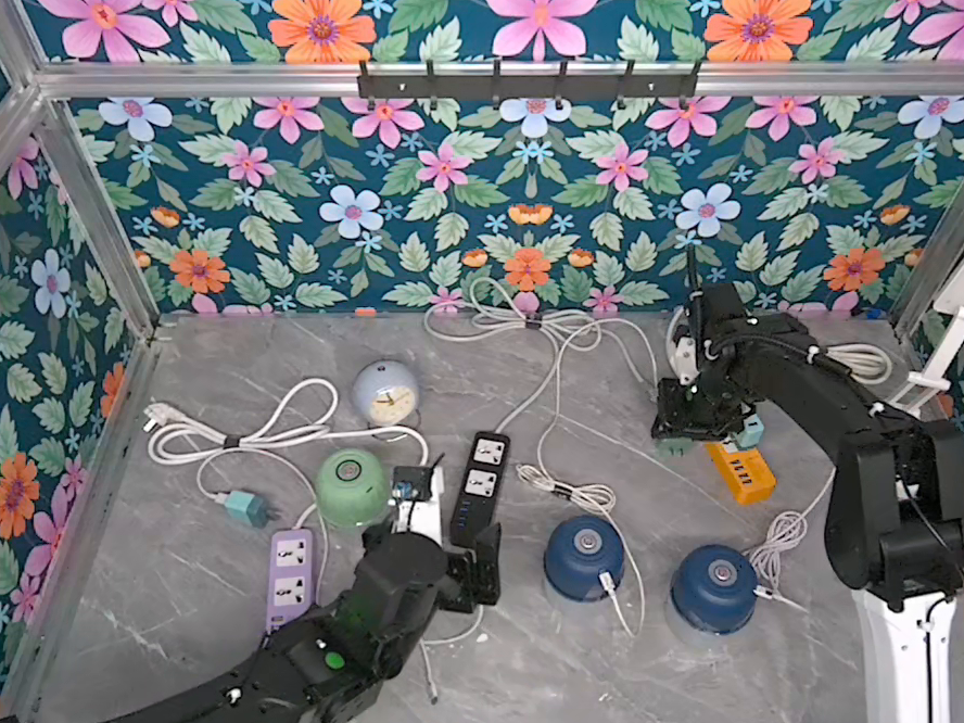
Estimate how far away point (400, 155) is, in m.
1.050
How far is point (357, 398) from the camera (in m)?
1.049
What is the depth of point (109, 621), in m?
0.926
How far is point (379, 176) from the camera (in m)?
1.081
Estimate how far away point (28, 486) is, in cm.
98.2
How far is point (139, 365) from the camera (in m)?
1.228
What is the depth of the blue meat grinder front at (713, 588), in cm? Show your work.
True size ~ 9.5 cm
Opposite edges: (713, 542), (713, 633)
Size in the image = 633 - 542 = 91 px
Focal length ~ 800 px
Depth = focal length * true size / size in the image = 800 * 9.5 / 91 = 83.5 cm
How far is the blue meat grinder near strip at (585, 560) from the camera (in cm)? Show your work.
True size ~ 8.7 cm
Opposite edges: (545, 560), (625, 560)
Size in the image = 625 - 545 = 80 px
Depth = focal length * true size / size in the image = 800 * 8.7 / 80 = 87.0 cm
